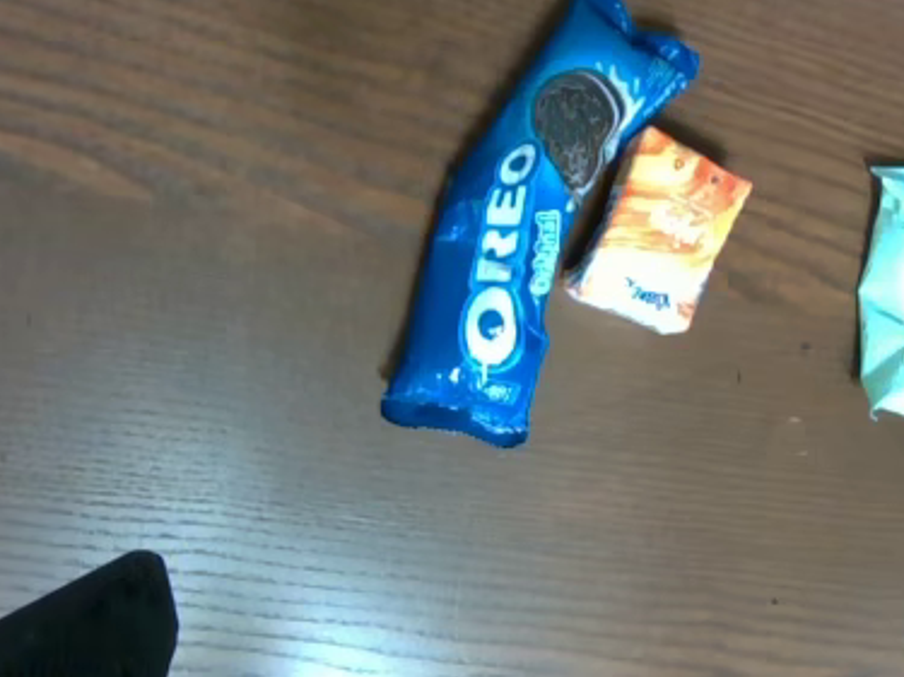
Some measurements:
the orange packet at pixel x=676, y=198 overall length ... 7.2 cm
